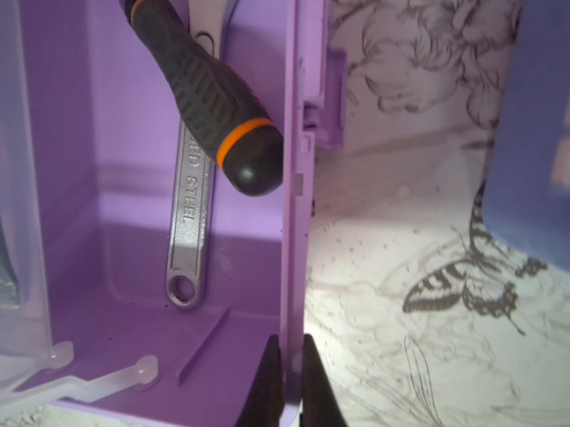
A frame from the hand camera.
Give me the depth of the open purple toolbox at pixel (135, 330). 5.4 in.
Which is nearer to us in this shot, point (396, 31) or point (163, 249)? Point (396, 31).
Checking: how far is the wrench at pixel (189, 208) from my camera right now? 5.5 in.
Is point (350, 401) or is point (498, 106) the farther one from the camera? Point (350, 401).
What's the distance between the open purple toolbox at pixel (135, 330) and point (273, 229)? 3.6 in.
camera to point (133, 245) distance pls 6.2 in.
